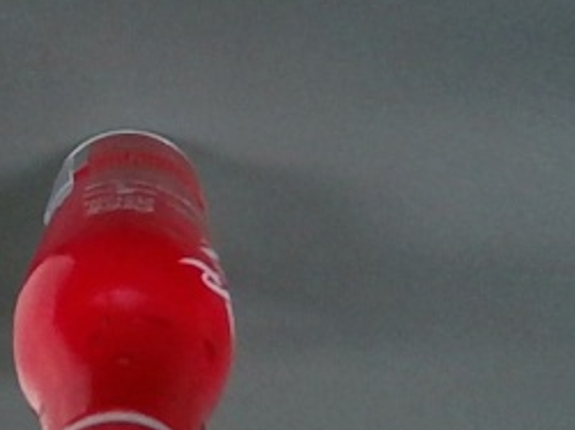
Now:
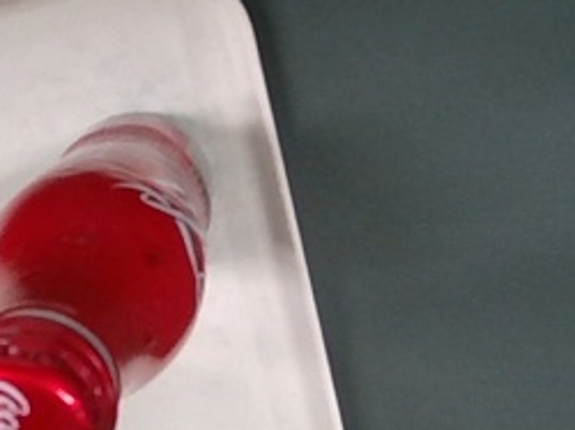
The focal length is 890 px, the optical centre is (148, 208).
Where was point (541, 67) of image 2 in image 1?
[184, 58]
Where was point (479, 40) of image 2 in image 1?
[128, 20]
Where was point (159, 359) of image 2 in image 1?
moved
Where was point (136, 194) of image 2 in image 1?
moved
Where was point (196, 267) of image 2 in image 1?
moved
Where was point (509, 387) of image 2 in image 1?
hidden
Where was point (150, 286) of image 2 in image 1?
moved
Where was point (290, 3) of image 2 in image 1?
out of view
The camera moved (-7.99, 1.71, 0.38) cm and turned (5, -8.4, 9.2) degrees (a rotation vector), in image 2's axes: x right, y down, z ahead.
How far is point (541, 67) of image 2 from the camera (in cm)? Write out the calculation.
Match in image 1: (184, 58)
Lens distortion: small
With the camera's turn undone = (184, 58) rotated by (-5, 8.4, -9.2) degrees = (296, 121)
Disparity in x = 296 - 541 = -245 px
Pixels from centre = 296 - 148 = 148 px
Depth = (focal length * move right - pixels from centre * move ahead) / disparity = (890 * (-7.99) - 148 * 0.38) / (-245) = (-7111.1 - 56.24) / (-245) = -7167.34 / (-245) = 29.3 cm
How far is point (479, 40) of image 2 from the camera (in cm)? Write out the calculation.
Match in image 1: (128, 20)
Lens distortion: small
With the camera's turn undone = (128, 20) rotated by (-5, 8.4, -9.2) degrees = (234, 94)
Disparity in x = 234 - 479 = -245 px
Pixels from centre = 234 - 148 = 86 px
Depth = (focal length * move right - pixels from centre * move ahead) / disparity = (890 * (-7.99) - 86 * 0.38) / (-245) = (-7111.1 - 32.68) / (-245) = -7143.78 / (-245) = 29.2 cm
